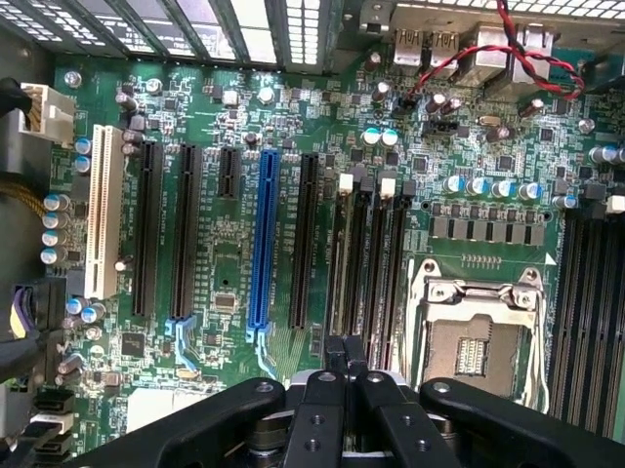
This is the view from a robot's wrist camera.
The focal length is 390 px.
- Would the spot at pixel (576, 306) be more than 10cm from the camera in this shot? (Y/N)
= Y
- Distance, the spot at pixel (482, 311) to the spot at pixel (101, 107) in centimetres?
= 22.5
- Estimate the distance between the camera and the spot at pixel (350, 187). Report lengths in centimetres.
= 18.2
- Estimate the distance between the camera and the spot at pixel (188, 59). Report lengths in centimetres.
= 19.4
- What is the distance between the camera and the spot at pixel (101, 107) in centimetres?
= 19.8
